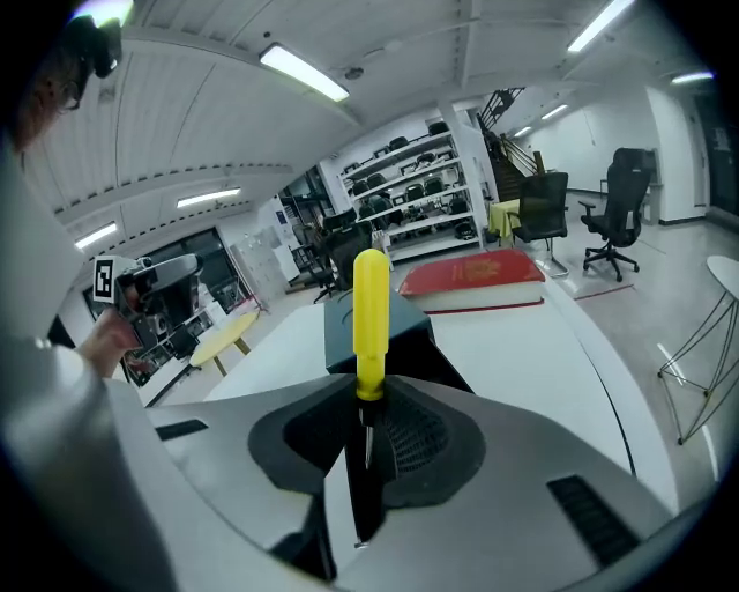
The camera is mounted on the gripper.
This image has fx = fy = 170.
Query: camera to the point at (241, 319) distance pls
Tell me briefly.
Result: Around 1.19 m.
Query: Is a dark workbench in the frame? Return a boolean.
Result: False
Query: I'd like the distance from the camera to the book. Answer in a sentence. Don't guess: give "null" if it isn't shown.
Result: The depth is 0.31 m.
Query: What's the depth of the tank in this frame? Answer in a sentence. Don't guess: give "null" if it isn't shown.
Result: null
